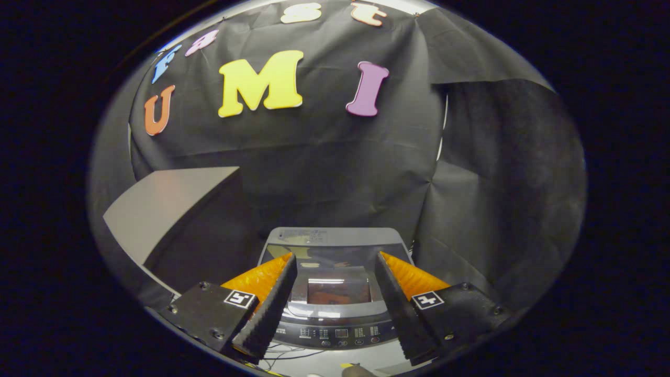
From the camera, how far is the point at (360, 135)? Roughly is fine. Use a full sentence.
The picture puts the point at (360, 135) at a depth of 0.67 m.
Which is closer to the camera if you compare the point at (264, 291) and the point at (294, 195)? Use a full sentence.
Comparing the point at (264, 291) with the point at (294, 195), the nearer to the camera is the point at (264, 291).
In three-dimensional space, how far apart are the point at (317, 163) and the point at (398, 276)? Roughly is fine. Use a full sentence.
As the crow flies, the point at (317, 163) to the point at (398, 276) is 0.65 m.
How far is the point at (417, 221) from where the picture was taken? Roughly is fine. Use a full sentence.
Seen from the camera, the point at (417, 221) lies at a depth of 0.76 m.
Report the depth difference of the point at (317, 163) with respect to the point at (398, 276). Roughly is fine. Use a full sentence.
From the camera, the point at (317, 163) is more distant than the point at (398, 276) by 0.60 m.
